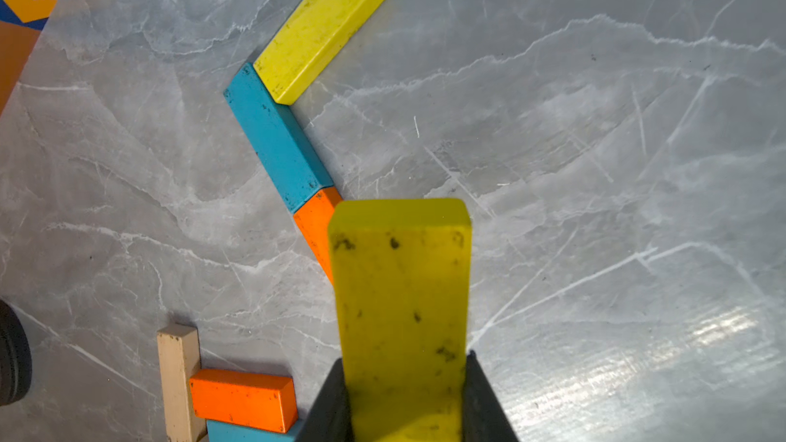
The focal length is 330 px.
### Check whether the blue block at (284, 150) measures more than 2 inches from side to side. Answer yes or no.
no

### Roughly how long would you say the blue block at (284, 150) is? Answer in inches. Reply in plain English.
It's about 3.5 inches long.

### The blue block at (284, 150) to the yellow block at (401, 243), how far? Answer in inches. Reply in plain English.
Approximately 6.3 inches.

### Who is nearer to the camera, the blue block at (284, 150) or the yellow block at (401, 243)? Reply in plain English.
Closer: the yellow block

